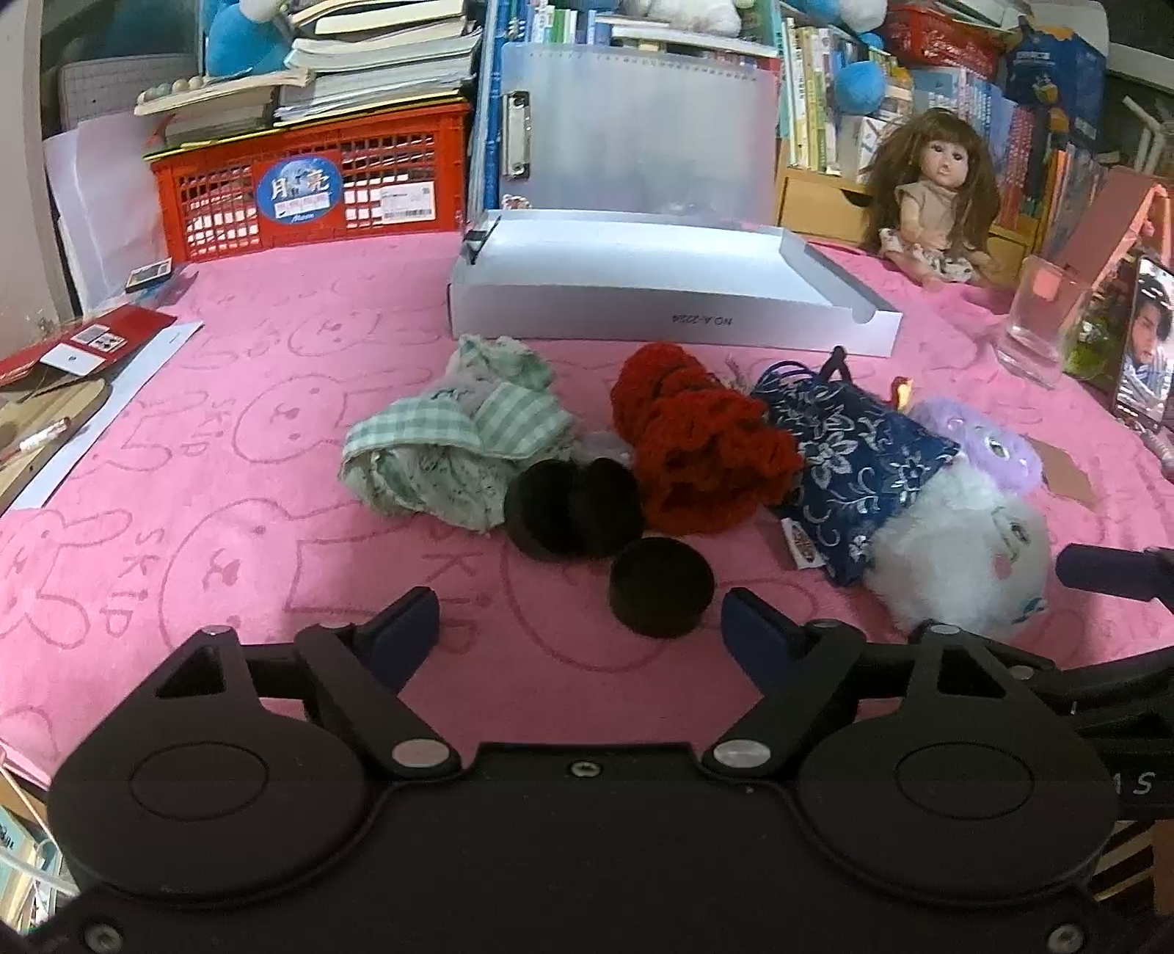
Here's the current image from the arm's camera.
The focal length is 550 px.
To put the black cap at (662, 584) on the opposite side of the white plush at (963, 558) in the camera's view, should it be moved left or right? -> right
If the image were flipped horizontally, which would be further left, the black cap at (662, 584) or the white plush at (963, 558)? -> the white plush
